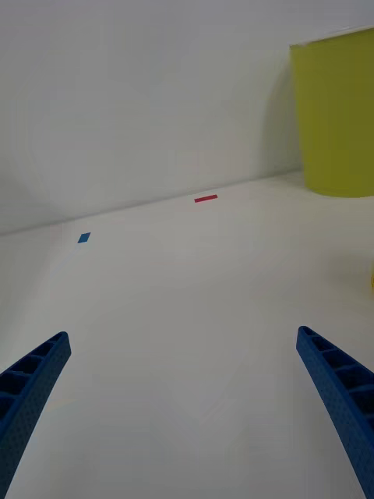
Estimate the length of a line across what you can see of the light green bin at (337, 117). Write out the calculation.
True size ~ 22.5 cm
Edges: (331, 37), (331, 196)
Size in the image = 196 - 37 = 159 px
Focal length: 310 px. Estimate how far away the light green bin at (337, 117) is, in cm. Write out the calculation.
Depth = focal length * true size / size in the image = 310 * 22.5 / 159 = 43.9 cm
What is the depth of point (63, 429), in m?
0.25
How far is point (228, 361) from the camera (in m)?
0.28
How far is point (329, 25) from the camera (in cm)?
50.3
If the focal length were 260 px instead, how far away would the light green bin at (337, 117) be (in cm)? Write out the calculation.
Depth = focal length * true size / size in the image = 260 * 22.5 / 159 = 36.8 cm
